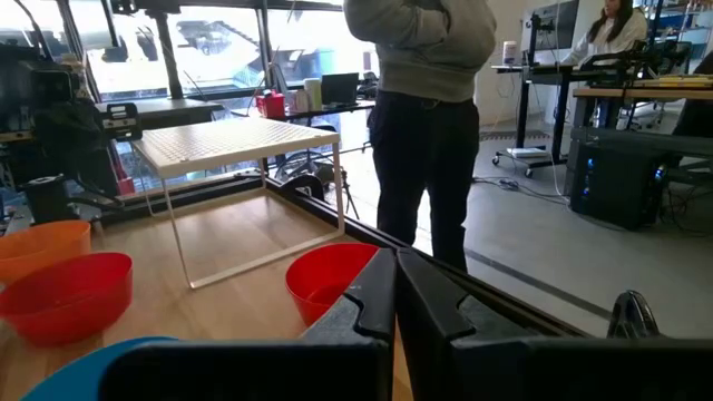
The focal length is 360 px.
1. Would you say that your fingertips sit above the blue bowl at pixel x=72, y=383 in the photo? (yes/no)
yes
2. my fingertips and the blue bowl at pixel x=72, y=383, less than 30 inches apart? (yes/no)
yes
